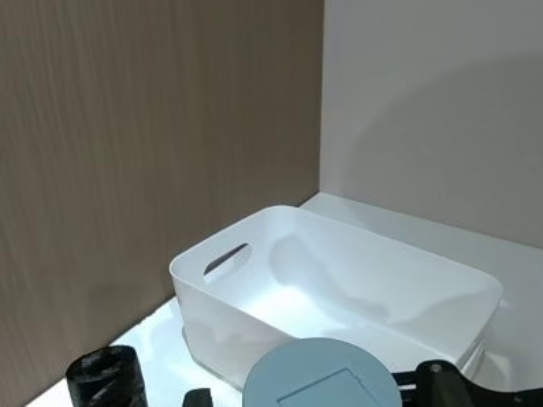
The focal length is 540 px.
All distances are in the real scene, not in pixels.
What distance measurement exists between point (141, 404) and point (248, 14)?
0.504 m

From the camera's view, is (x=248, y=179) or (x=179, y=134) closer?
(x=179, y=134)

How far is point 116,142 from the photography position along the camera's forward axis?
0.568 m

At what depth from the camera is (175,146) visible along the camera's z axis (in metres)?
0.643

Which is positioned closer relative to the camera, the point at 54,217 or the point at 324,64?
the point at 54,217

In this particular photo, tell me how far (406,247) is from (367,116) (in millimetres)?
349

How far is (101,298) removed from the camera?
1.979ft

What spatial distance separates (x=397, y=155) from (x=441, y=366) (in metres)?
0.673

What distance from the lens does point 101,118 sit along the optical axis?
21.50 inches

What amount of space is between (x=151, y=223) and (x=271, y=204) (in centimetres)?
25.9

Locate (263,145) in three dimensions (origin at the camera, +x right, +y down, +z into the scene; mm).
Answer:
(-11, -85, 796)

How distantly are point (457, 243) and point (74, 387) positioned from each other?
619 mm

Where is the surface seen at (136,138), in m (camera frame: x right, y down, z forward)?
(-0.145, -0.069, 0.590)

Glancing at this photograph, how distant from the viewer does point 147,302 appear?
668 millimetres

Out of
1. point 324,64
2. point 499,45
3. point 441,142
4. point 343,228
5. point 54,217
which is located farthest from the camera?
point 324,64

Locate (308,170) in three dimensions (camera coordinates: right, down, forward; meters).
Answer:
(0.065, -0.058, 0.934)

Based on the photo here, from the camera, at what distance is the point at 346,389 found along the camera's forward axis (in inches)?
6.70

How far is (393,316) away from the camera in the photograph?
0.621 m

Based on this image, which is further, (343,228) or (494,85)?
(494,85)

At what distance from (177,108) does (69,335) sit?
276mm

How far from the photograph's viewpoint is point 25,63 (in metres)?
0.468

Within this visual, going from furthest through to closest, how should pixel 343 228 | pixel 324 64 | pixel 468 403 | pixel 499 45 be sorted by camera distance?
1. pixel 324 64
2. pixel 499 45
3. pixel 343 228
4. pixel 468 403

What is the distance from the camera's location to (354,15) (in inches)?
32.39
